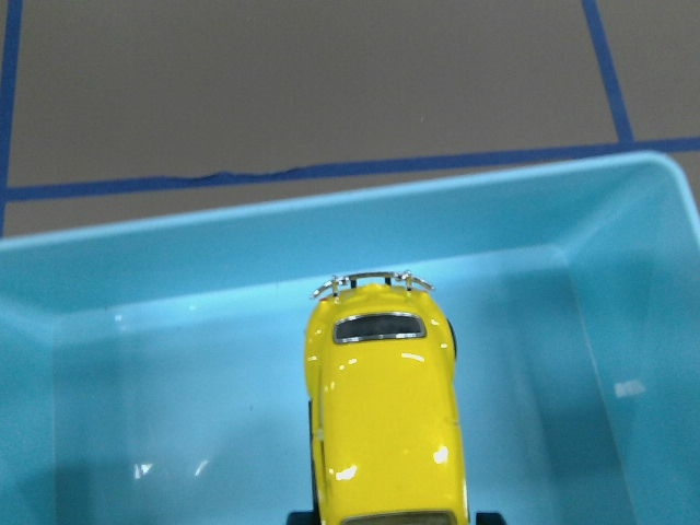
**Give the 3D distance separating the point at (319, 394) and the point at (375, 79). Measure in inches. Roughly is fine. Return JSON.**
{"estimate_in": 10}

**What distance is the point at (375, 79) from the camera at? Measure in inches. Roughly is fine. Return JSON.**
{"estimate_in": 13}

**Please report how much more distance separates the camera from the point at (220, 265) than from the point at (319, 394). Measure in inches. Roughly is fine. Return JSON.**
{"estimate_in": 5}

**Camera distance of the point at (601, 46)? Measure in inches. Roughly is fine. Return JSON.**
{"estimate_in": 13}

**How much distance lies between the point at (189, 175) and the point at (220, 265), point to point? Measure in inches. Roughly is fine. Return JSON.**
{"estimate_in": 3}

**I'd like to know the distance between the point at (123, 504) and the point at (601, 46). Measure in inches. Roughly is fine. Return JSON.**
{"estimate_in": 16}

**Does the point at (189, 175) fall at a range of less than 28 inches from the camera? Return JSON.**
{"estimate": true}

